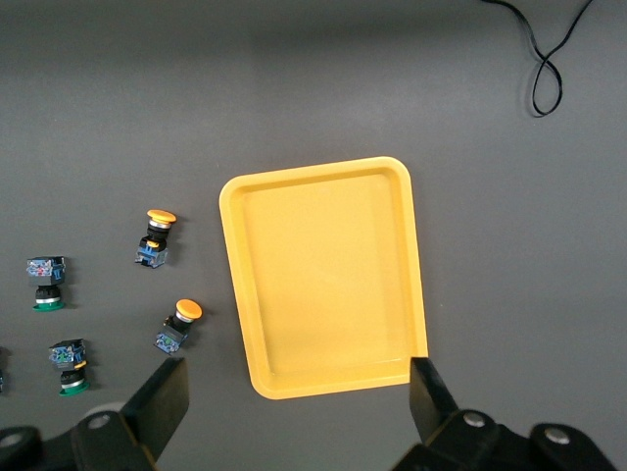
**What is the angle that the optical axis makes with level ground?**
82°

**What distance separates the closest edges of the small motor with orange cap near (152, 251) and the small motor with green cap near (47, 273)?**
12.0 cm

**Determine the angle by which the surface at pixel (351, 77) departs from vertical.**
90°

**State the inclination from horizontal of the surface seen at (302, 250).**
0°

